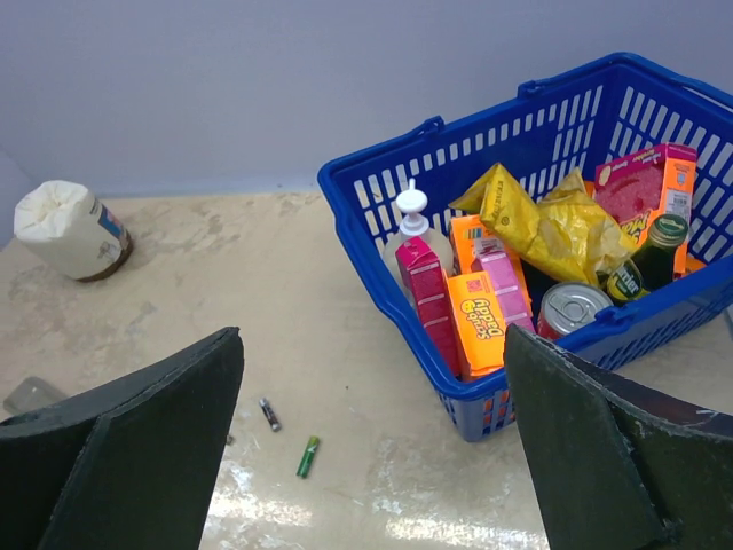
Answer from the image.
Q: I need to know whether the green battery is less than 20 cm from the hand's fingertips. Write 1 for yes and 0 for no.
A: 0
